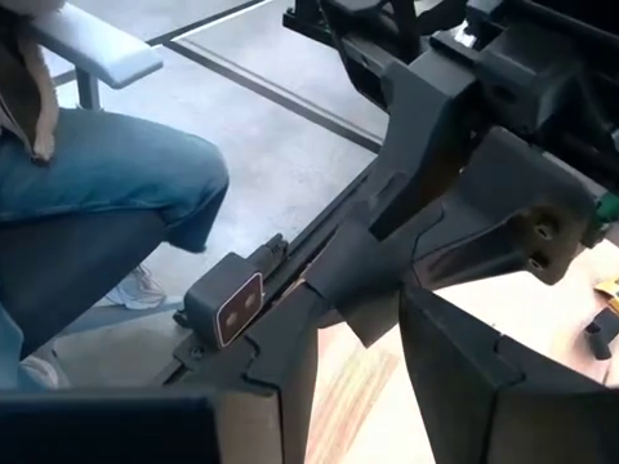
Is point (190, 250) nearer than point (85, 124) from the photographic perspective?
No

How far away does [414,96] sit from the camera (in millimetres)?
122

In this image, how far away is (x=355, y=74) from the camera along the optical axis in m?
0.190

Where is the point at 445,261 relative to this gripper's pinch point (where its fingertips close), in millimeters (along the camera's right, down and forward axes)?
(26, -9, 14)

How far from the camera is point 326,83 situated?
2091 mm

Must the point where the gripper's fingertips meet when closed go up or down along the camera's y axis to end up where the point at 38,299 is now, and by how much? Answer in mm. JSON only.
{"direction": "down", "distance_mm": 84}

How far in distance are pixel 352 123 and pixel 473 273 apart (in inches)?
71.89

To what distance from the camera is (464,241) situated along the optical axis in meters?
0.112

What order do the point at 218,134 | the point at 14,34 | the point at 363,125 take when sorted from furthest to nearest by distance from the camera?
the point at 363,125 → the point at 218,134 → the point at 14,34

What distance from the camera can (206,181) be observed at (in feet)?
2.680

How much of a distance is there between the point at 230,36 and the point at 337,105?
812 mm

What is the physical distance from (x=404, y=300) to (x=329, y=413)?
197 millimetres

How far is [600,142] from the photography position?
10.5 centimetres

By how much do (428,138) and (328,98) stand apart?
1980 mm

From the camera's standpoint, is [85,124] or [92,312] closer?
[85,124]

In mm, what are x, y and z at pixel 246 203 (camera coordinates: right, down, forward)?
(-218, -102, 1478)

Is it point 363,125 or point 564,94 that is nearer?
point 564,94

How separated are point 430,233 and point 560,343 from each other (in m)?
0.280

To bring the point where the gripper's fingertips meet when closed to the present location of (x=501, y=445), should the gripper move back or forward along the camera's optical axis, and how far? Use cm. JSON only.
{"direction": "back", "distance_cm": 5.1}

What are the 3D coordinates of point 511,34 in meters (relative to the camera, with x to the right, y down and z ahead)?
(0.056, -0.055, 0.112)

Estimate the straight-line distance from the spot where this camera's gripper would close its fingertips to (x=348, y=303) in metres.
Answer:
0.014

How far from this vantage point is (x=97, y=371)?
3.354 feet

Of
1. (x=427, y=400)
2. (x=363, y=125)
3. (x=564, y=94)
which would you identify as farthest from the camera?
(x=363, y=125)

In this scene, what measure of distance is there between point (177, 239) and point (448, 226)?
852 mm

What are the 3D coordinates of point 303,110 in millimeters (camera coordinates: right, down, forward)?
(-25, -556, 1908)

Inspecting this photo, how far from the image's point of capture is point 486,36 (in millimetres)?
123

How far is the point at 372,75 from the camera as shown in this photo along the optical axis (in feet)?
0.607
